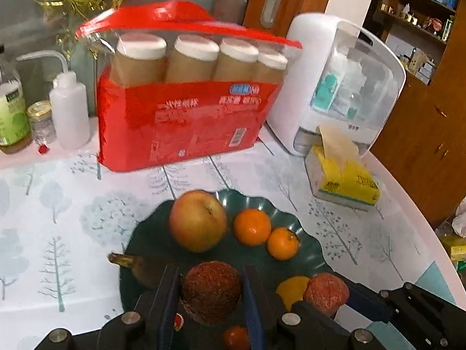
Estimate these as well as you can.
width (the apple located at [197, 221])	6.2 cm.
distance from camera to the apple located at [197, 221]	23.9 cm.
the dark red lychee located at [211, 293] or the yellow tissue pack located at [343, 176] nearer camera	The dark red lychee.
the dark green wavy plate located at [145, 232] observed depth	25.8 cm.
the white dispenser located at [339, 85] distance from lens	41.0 cm.
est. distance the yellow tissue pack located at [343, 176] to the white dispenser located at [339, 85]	21.9 cm.
